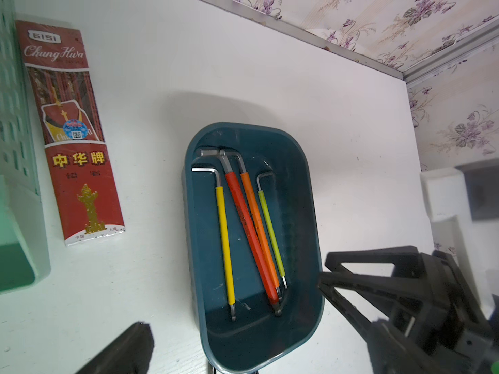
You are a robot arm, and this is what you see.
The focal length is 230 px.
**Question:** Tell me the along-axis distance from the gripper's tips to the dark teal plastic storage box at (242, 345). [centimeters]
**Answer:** 10.5

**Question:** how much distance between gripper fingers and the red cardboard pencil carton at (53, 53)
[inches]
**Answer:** 11.5

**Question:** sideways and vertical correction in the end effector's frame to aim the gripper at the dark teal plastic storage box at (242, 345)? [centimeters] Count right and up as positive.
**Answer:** -2.2, -17.3

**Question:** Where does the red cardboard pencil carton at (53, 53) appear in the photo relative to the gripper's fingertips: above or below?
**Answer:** above

